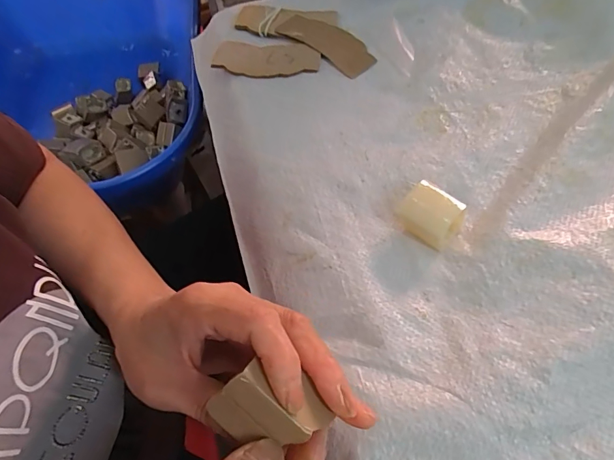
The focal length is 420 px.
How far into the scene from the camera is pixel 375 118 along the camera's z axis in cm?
39.0

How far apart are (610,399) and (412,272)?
138mm

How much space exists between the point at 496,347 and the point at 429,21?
1.171 ft

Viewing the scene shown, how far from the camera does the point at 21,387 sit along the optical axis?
0.21 m

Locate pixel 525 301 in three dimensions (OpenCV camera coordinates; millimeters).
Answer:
(147, 48, 281)

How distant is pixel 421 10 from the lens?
0.46 metres

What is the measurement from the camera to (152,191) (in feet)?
2.23

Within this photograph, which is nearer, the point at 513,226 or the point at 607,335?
the point at 607,335

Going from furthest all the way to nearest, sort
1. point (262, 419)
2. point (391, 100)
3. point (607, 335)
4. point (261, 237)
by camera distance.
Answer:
1. point (391, 100)
2. point (261, 237)
3. point (607, 335)
4. point (262, 419)

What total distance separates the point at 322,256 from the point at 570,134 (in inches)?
9.18

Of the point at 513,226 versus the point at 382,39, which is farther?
the point at 382,39

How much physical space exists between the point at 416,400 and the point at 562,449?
8.5cm

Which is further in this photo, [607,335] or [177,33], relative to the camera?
[177,33]

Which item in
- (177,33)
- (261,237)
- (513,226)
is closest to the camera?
(513,226)

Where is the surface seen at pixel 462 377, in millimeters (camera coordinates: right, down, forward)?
(97, 92, 260)

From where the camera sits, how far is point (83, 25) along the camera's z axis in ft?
2.80

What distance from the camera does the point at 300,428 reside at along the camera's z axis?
0.17 m

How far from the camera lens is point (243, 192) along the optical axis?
0.38m

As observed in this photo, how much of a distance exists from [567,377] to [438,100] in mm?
256

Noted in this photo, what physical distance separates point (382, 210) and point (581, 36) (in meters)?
0.30

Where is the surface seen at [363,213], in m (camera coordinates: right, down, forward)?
(0.045, -0.013, 0.333)

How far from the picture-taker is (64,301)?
23.9 centimetres

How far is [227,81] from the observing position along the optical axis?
43.7 centimetres
